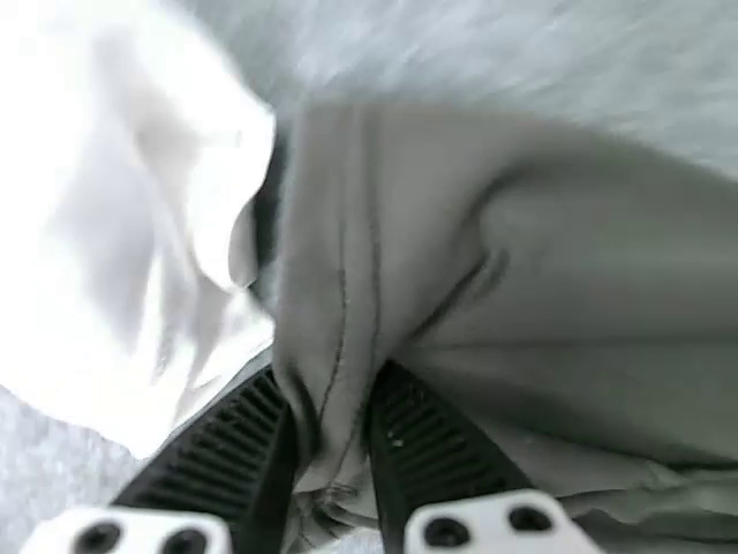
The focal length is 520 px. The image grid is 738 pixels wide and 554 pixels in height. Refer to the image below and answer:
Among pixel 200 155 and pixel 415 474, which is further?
pixel 200 155

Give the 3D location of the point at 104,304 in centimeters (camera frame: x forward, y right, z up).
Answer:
(12.6, -6.0, -0.8)

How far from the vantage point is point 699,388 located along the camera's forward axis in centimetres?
13.9

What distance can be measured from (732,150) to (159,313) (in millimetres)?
177

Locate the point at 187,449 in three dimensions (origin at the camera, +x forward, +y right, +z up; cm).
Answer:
(9.2, -2.9, -3.1)

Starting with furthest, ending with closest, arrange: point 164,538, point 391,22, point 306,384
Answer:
point 391,22 → point 306,384 → point 164,538

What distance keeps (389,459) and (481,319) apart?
61 millimetres

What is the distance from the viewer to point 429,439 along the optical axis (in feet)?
0.316

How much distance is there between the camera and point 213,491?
0.084 m

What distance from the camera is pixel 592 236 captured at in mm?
136

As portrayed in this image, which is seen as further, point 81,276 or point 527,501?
point 81,276

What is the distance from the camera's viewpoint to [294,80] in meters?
0.153

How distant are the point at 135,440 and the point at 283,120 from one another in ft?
0.339

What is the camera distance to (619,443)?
0.470 feet

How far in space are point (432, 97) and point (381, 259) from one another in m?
0.057

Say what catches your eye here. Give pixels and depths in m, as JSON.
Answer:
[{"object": "olive shirt", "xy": [484, 300], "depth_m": 0.141}]

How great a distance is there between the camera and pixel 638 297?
0.448ft

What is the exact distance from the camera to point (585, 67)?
0.155 metres
